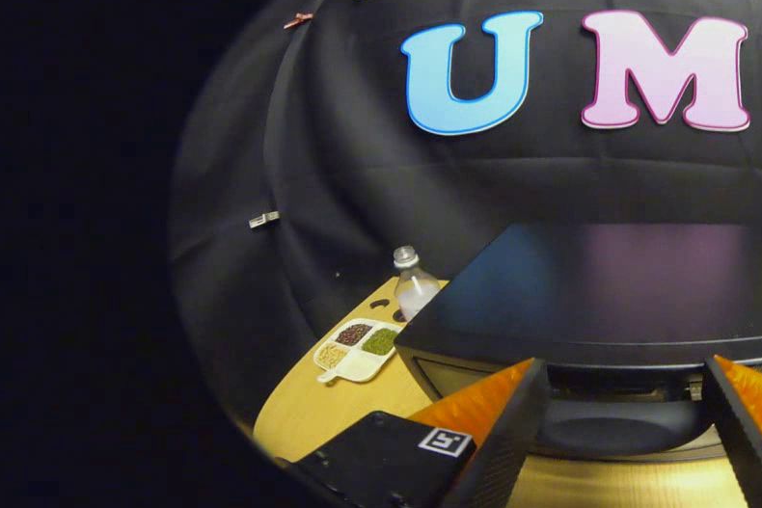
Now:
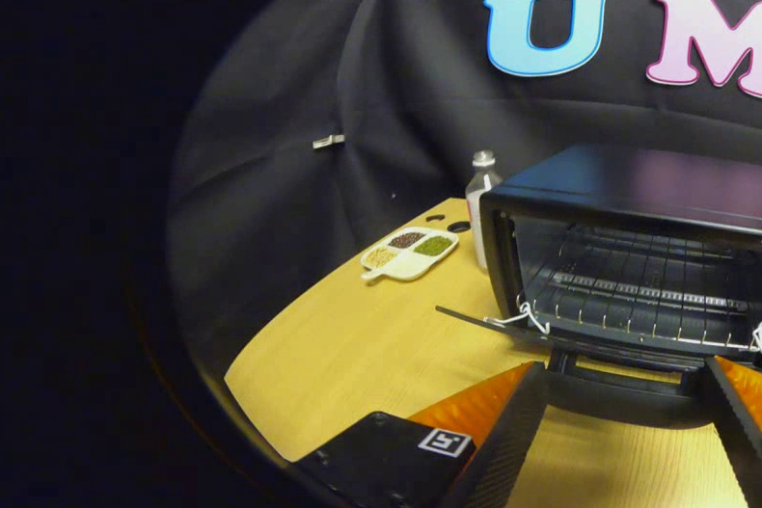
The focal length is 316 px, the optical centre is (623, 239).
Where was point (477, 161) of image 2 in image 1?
[399, 261]
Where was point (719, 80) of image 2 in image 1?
[661, 116]
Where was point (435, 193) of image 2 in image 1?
[377, 269]
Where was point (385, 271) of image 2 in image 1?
[339, 372]
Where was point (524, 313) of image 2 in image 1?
hidden
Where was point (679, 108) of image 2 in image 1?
[621, 154]
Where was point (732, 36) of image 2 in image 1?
[672, 62]
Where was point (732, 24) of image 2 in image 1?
[671, 49]
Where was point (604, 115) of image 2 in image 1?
[540, 170]
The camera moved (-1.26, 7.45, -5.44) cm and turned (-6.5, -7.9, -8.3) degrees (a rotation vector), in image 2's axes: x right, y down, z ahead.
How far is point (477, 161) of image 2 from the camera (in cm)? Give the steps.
In image 1: (399, 261)
Lens distortion: too large to triangulate
Depth by eye ≈ 36.1 cm
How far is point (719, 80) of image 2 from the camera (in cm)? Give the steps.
In image 1: (661, 116)
Lens distortion: too large to triangulate
Depth by eye ≈ 61.0 cm
